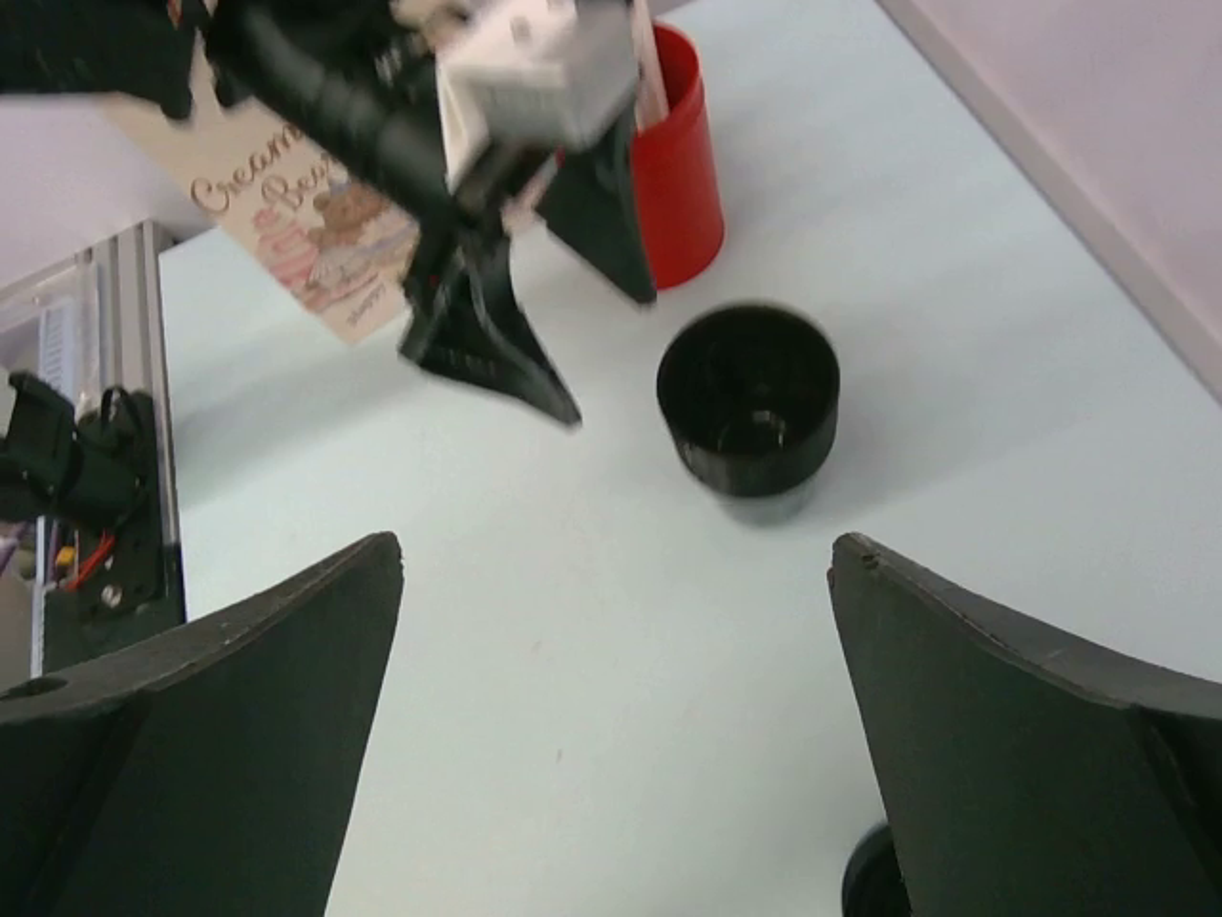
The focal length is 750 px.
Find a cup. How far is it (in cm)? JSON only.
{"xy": [749, 402], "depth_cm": 44.6}
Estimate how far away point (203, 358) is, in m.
0.66
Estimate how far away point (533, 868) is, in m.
0.43
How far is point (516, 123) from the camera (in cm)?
23.7
